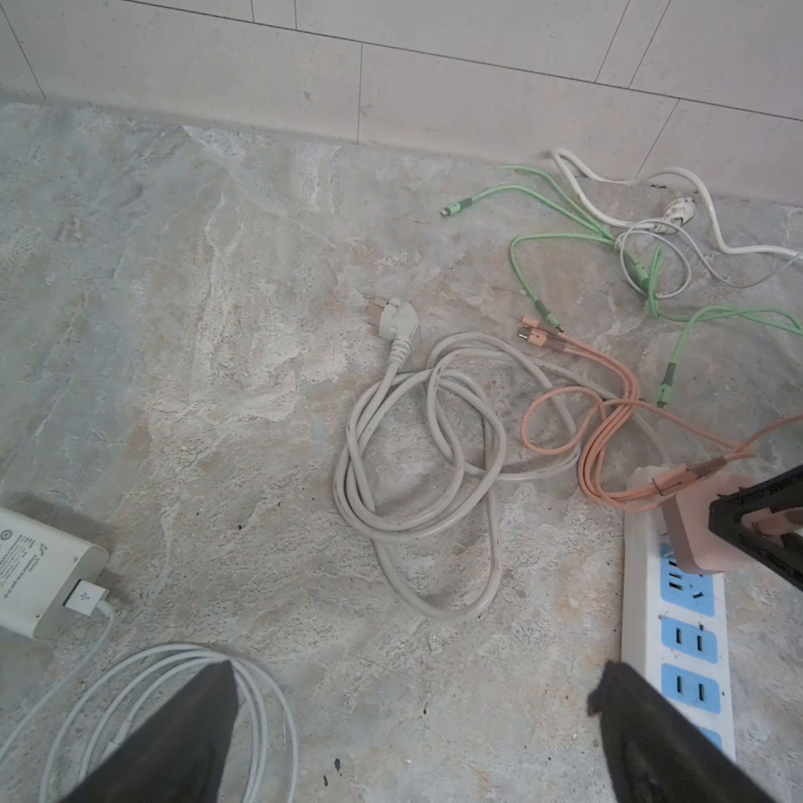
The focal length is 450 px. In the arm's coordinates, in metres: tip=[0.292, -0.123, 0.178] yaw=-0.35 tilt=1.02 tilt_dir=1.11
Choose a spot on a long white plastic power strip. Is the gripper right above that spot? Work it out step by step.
Long white plastic power strip: pixel (676, 611)
Spot straight below the gripper: (364, 695)
Offset right in the image ≈ 0.178 m
Offset up in the image ≈ 0.040 m
Image right, in the arm's axes = (cos(yaw), sin(yaw)) = (cos(-0.35), sin(-0.35)) = (0.939, -0.343)
Image up, in the arm's axes = (-sin(yaw), cos(yaw)) = (0.343, 0.939)
Move = offset right · image right + offset up · image up = 0.178 · (0.939, -0.343) + 0.040 · (0.343, 0.939) = (0.181, -0.023) m
Target = tip + move = (0.292, -0.123) + (0.181, -0.023) = (0.473, -0.146) m
Distance to move = √(0.181² + (-0.023)²) = 0.182 m
Lined up (within 0.02 m)? 0.182 ≥ 0.02, so no
